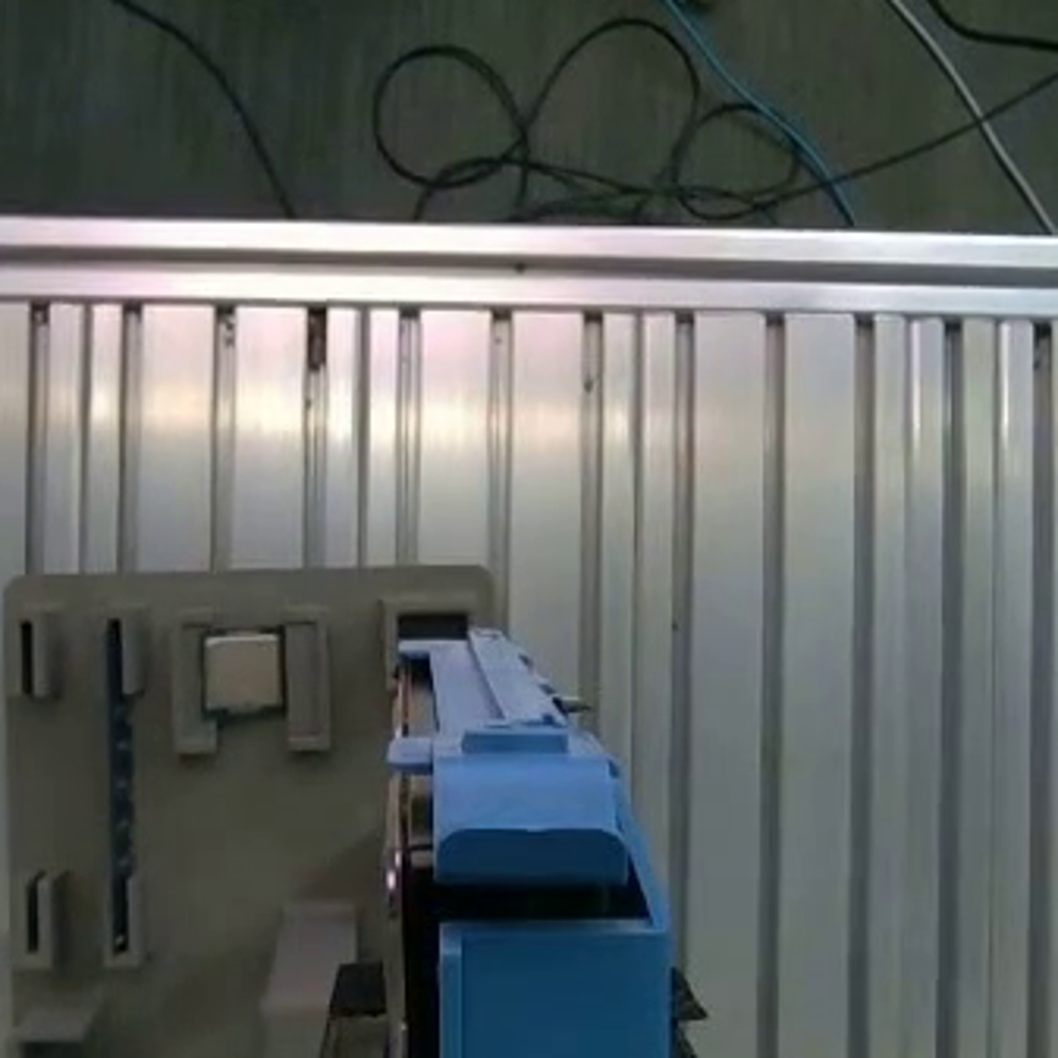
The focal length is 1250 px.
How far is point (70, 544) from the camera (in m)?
0.536
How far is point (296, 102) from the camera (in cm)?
138.6
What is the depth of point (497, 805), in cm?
11.8
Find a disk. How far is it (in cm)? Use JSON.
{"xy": [538, 981], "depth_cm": 11.2}
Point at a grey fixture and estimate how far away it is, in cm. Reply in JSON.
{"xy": [149, 720], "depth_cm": 52.3}
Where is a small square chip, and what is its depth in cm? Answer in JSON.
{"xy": [246, 673], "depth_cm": 52.0}
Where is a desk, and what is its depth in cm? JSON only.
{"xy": [930, 657], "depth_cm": 54.3}
